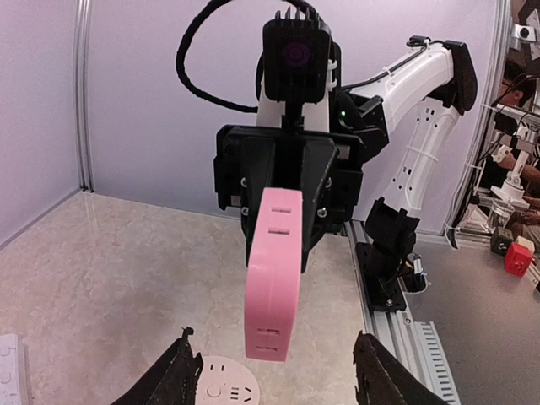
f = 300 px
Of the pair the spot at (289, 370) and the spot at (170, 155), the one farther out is the spot at (170, 155).
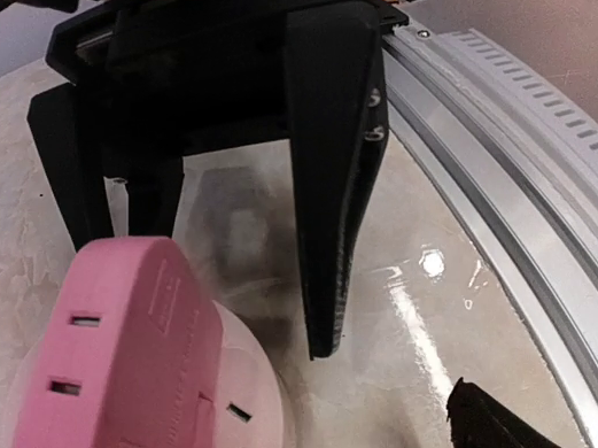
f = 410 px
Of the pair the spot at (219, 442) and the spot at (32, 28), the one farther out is the spot at (32, 28).
